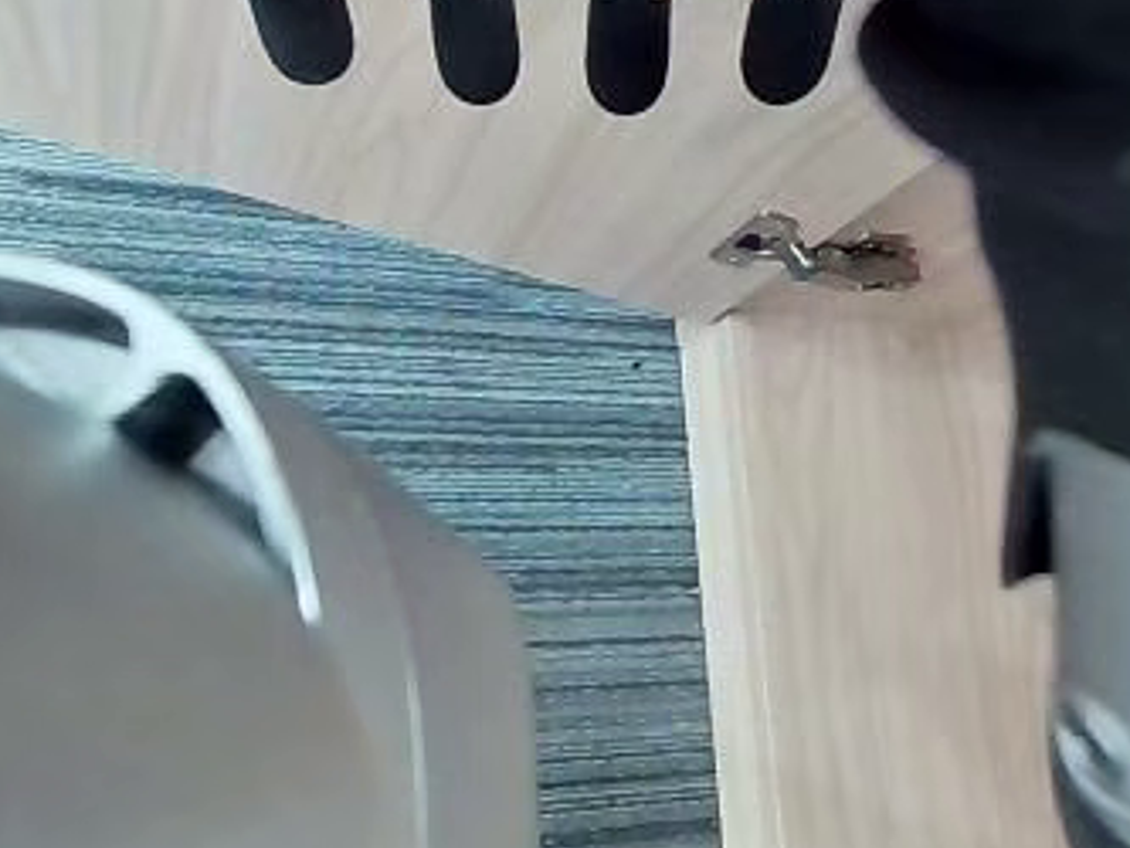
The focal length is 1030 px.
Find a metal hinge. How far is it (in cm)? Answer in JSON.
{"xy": [812, 256], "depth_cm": 53.0}
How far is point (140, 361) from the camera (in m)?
0.093
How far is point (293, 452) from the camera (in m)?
0.091
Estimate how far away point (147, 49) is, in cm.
44.1
